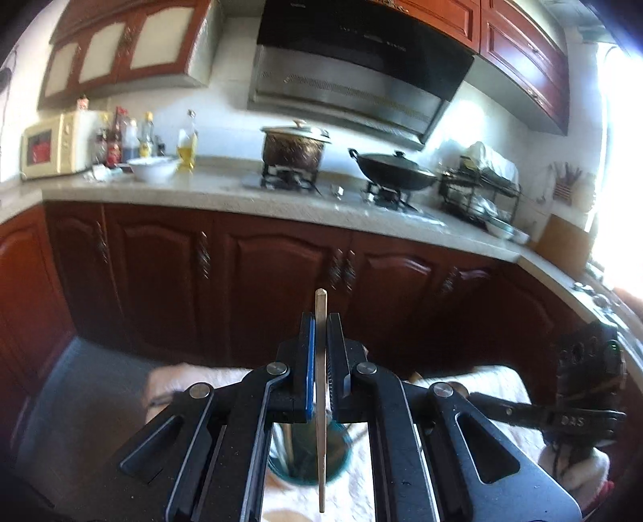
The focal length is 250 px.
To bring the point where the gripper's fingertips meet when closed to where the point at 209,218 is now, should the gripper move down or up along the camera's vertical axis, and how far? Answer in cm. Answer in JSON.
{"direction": "up", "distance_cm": 15.7}

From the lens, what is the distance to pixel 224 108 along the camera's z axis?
94.5 centimetres

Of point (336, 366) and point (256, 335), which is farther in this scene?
point (256, 335)

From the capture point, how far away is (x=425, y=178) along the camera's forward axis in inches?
32.03

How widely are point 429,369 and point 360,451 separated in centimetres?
92.0

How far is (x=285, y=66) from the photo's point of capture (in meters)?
0.791

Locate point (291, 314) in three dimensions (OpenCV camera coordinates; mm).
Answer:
(-91, 174, 815)

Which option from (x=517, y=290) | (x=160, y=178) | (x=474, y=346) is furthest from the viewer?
(x=474, y=346)

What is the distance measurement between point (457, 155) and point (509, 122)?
591 mm

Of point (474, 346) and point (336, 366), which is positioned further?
point (474, 346)

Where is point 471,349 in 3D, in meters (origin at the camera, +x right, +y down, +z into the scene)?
(0.782, 0.443, 1.031)

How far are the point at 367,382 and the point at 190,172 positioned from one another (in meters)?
0.985

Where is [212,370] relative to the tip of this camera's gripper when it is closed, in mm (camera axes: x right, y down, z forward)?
(-189, 160, 256)

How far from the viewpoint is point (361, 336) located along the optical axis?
0.899 meters

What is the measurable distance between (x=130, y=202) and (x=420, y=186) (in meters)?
0.994

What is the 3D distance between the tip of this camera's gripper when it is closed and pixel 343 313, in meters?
0.721

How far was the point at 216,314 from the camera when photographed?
2.555 ft

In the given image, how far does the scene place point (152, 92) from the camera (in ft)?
2.673

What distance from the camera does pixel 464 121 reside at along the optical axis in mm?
1062

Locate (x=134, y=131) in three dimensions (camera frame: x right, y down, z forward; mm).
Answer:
(-789, -562, 730)

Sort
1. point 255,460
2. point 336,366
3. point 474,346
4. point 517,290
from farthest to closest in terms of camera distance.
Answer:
point 474,346, point 517,290, point 336,366, point 255,460

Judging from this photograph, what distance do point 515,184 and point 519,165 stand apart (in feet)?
1.189

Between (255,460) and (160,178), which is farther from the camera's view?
(160,178)

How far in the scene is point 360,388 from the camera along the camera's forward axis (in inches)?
3.09

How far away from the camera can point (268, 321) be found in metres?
0.817

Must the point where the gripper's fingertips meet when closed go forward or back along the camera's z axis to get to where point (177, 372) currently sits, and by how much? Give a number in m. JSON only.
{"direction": "forward", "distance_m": 0.236}

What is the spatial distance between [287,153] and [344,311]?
1.835 ft
